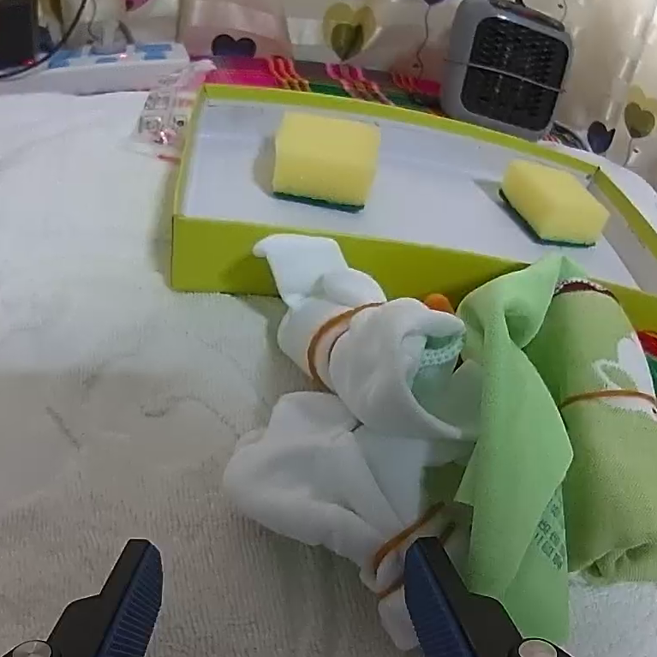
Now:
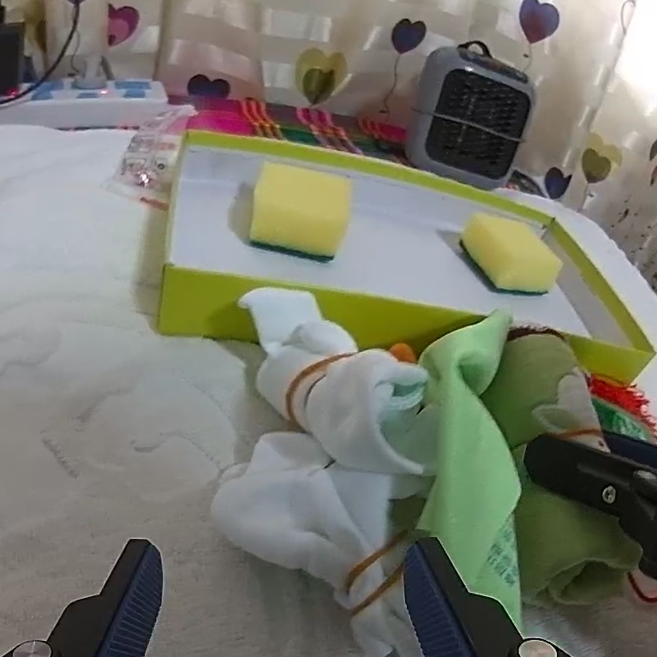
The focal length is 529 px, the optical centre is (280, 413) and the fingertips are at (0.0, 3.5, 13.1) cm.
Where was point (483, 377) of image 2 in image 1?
[528, 329]
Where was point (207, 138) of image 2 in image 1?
[227, 91]
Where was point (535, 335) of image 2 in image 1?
[582, 291]
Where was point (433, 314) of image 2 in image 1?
[472, 262]
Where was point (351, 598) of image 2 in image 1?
[379, 579]
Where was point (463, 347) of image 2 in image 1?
[507, 296]
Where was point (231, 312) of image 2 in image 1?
[249, 263]
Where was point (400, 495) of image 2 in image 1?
[435, 462]
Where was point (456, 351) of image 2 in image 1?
[500, 300]
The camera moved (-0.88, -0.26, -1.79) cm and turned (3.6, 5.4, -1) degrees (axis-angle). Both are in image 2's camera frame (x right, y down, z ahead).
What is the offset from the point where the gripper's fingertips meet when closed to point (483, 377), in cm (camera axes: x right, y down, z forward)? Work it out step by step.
Same point in image 1: (528, 329)
Lens distortion: too large to triangulate
Depth by eye: about 16.4 cm
Right of the camera: about 6.6 cm
Down from the camera: about -1.2 cm
Offset = (right, down, depth) - fingertips = (6.6, -1.2, 16.4) - (0.0, 3.5, 13.1) = (6.6, -4.7, 3.3) cm
Is that point where the fingertips would close? no
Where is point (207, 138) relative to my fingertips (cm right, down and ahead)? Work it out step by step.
Same point in image 1: (227, 91)
Lens distortion: large, but it mostly cancels out here
With the camera's turn undone = (227, 91) rotated by (-3.6, -5.4, 1) degrees = (184, 130)
Disparity in x = 184 - 207 = -23 px
Pixels from centre = 184 - 280 = -96 px
Depth = (focal length * move right - pixels from centre * move ahead) / disparity = (529 * (-0.88) - (-96) * (-1.79)) / (-23) = (-465.52 - 171.84) / (-23) = -637.36 / (-23) = 27.7 cm
Right of the camera: about -4.3 cm
Down from the camera: about -16.1 cm
Offset = (right, down, depth) - fingertips = (-4.3, -16.1, 27.7) - (0.0, 3.5, 13.1) = (-4.3, -19.6, 14.6) cm
Is that point where the fingertips would close? no
